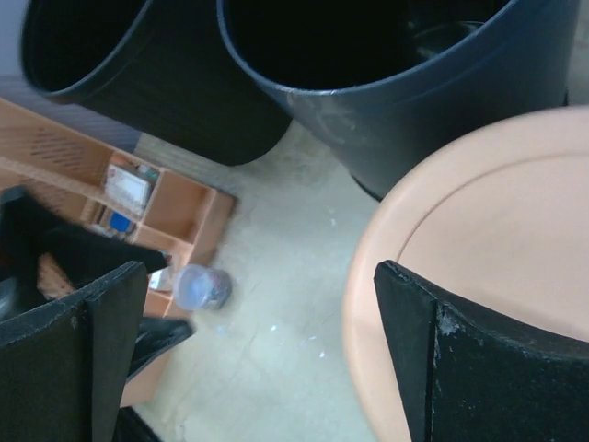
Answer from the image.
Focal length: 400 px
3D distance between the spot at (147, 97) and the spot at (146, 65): 4 cm
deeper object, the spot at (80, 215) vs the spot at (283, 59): the spot at (80, 215)
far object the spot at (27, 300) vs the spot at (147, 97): the spot at (147, 97)
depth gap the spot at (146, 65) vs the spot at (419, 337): 24 cm
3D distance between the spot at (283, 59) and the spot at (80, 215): 54 cm
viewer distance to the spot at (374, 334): 20 cm
